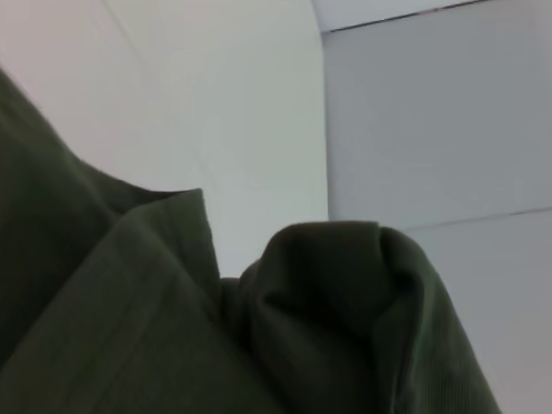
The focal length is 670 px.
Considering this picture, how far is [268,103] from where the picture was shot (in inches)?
25.58

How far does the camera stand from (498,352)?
29.89 inches

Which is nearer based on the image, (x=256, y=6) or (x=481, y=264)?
(x=256, y=6)

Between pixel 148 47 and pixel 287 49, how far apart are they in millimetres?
439

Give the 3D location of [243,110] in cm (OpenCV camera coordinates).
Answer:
(-2.6, -8.0, 55.6)

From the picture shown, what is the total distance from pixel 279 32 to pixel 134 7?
1.358ft

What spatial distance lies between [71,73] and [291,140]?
0.46 metres

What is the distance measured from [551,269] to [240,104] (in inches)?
17.75

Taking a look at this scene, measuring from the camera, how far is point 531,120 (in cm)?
89.2

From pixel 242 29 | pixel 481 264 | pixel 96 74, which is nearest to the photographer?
pixel 96 74

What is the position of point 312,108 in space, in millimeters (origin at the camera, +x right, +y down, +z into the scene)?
(50, -136, 923)

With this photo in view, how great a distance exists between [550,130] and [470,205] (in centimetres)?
14.7

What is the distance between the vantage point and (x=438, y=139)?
922 millimetres

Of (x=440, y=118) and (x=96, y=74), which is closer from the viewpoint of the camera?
(x=96, y=74)

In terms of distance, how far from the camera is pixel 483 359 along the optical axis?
2.485 feet

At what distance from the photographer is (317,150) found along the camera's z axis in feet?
2.94

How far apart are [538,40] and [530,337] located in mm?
436

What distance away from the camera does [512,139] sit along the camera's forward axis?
887mm

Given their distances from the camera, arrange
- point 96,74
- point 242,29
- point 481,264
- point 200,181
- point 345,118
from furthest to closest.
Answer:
point 345,118 > point 481,264 > point 242,29 > point 200,181 > point 96,74

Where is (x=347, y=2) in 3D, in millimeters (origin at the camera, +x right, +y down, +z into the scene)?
(110, -318, 1051)

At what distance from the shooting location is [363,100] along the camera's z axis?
99.7cm

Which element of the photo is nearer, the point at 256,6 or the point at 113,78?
the point at 113,78

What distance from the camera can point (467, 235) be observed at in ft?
2.76
